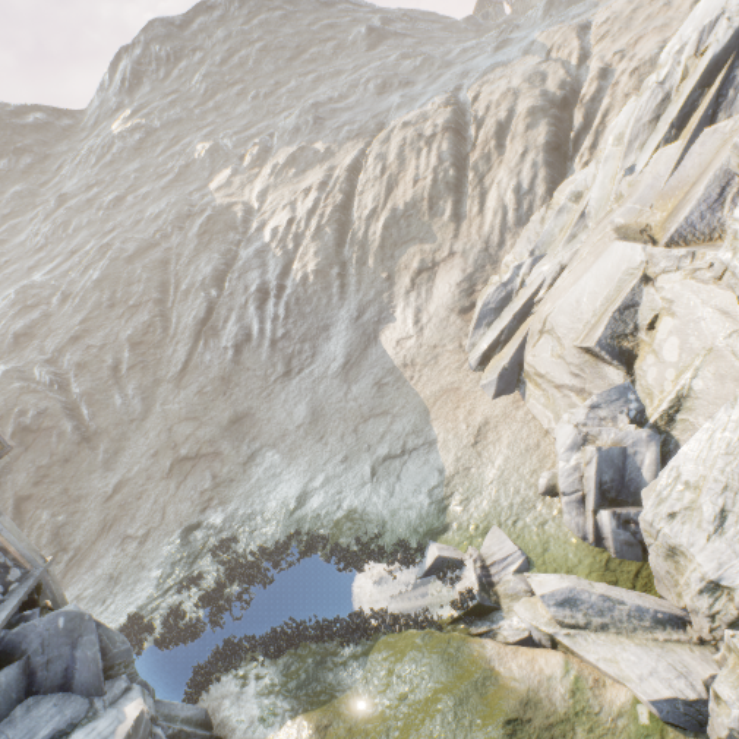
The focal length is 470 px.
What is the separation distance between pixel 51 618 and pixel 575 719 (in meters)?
13.0

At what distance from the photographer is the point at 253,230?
4153 centimetres

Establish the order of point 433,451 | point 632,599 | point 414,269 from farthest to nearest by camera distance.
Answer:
point 414,269 → point 433,451 → point 632,599

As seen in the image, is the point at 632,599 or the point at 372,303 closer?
the point at 632,599

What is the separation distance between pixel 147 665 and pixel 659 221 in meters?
25.1

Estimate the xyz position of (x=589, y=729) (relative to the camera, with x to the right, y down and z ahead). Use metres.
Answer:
(4.61, 7.58, 9.74)

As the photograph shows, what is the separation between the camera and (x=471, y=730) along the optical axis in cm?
1032

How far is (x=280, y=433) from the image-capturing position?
26406 mm

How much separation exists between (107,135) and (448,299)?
77.4m

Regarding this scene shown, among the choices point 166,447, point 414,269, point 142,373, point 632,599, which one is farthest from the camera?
point 142,373

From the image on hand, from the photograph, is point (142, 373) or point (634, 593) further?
point (142, 373)

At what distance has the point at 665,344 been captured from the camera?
48.3 ft

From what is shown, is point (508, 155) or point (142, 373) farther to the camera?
point (142, 373)

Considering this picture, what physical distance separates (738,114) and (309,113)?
5019cm

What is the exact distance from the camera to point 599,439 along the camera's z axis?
15164mm

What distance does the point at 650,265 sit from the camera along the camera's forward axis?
52.9 feet

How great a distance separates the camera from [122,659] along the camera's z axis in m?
12.8

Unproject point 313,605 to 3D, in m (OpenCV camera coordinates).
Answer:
(-2.04, 8.56, 16.70)

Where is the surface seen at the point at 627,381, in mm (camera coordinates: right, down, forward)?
(8429, 402, 15576)

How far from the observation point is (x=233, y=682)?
48.4ft

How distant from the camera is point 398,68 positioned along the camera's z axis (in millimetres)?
62757

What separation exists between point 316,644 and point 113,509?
16.9 meters

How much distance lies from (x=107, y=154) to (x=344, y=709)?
84142 millimetres
